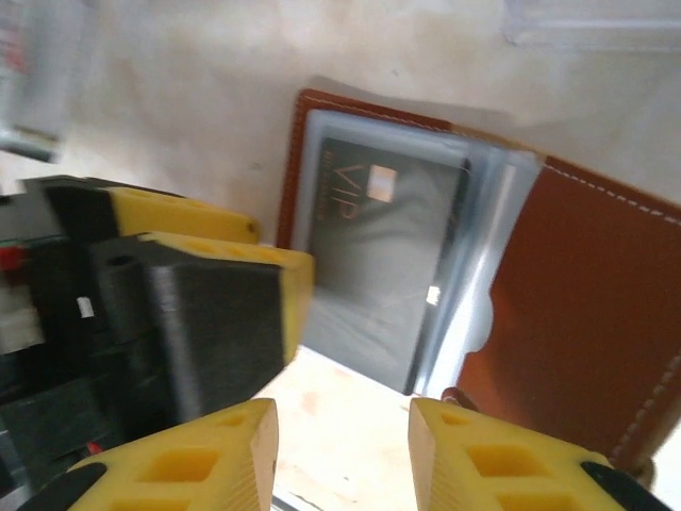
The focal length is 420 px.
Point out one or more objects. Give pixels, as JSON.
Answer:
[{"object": "clear tray", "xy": [596, 21]}]

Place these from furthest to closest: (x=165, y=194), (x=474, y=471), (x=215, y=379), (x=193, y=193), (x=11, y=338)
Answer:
(x=193, y=193)
(x=165, y=194)
(x=215, y=379)
(x=11, y=338)
(x=474, y=471)

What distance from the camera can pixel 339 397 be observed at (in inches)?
7.71

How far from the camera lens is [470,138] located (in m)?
0.132

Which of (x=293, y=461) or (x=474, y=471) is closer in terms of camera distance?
(x=474, y=471)

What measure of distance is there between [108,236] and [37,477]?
0.281ft

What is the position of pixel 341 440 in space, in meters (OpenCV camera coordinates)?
(0.000, 0.088, 0.203)

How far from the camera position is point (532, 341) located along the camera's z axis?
13.2cm

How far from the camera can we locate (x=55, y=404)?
91 mm

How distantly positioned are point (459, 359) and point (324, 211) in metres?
0.073

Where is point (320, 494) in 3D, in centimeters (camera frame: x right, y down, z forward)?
(-1.1, 12.5, 22.1)

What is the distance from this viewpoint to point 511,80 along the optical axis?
0.127 m

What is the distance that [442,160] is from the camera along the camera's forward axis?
5.07 inches

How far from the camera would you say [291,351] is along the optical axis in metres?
0.137

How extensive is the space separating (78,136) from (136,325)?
190mm

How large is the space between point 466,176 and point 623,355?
68 mm

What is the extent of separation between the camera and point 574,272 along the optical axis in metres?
0.122

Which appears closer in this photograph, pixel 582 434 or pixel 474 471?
pixel 474 471
